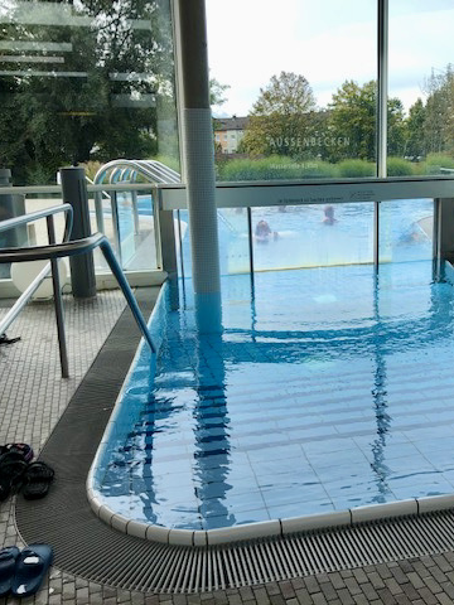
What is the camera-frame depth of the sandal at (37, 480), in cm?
266.7
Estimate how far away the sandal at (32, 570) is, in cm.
207.5
